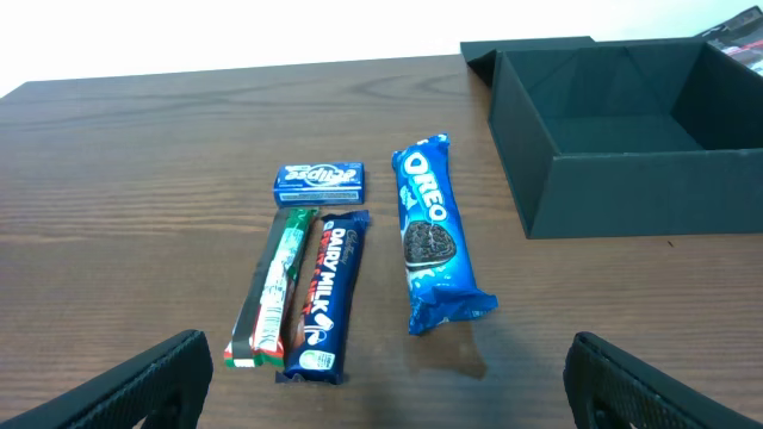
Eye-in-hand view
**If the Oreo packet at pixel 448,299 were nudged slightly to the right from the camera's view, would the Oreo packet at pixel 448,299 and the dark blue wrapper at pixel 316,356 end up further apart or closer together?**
further apart

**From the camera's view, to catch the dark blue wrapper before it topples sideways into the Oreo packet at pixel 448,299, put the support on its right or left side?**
right

